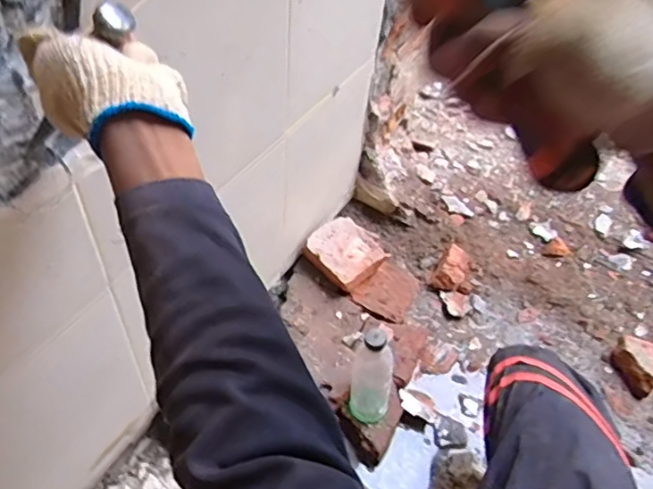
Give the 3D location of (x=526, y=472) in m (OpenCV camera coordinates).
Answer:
(0.217, 0.249, 0.631)

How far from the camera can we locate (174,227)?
30.9 cm

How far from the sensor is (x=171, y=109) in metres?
0.331

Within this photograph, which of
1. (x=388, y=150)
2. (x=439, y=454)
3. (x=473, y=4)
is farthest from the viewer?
(x=388, y=150)

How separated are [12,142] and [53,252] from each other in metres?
0.106

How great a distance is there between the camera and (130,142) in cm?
31.5

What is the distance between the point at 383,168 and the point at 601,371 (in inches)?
20.63

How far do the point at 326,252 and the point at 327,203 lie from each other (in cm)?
12.4

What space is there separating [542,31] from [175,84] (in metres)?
0.224

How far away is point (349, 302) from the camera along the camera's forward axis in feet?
3.279

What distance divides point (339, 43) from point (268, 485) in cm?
75.0

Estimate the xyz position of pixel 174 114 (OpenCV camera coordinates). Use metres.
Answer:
(-0.090, -0.077, 0.329)

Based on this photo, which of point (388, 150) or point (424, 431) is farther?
point (388, 150)

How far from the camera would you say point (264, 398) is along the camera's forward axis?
0.291 m

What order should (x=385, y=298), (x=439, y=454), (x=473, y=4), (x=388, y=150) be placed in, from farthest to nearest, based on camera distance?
(x=388, y=150) > (x=385, y=298) > (x=439, y=454) > (x=473, y=4)

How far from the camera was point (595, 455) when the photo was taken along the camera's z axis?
623 millimetres

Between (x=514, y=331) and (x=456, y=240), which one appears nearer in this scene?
(x=514, y=331)

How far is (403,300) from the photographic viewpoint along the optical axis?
1027 millimetres

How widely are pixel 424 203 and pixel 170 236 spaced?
0.892 m

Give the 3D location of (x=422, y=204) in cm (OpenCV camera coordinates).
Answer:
(19.0, -8.0, 114.4)

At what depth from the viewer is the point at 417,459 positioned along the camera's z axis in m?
0.873

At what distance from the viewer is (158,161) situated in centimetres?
32.0

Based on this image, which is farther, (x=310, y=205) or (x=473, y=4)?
(x=310, y=205)
